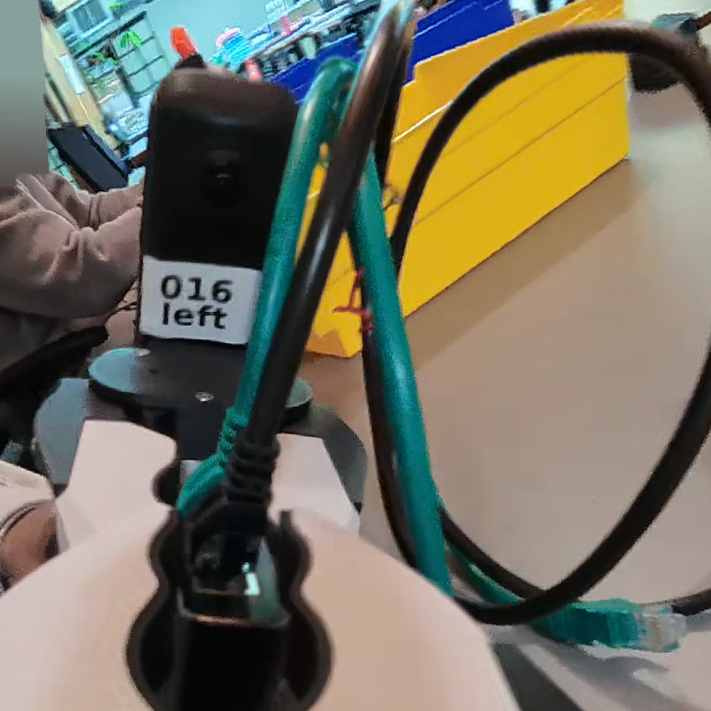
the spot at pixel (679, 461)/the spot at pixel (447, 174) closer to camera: The spot at pixel (679, 461)
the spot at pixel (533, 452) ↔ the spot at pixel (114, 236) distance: 0.909 m
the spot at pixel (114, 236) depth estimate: 1.111 m
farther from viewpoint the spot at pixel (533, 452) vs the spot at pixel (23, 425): The spot at pixel (23, 425)
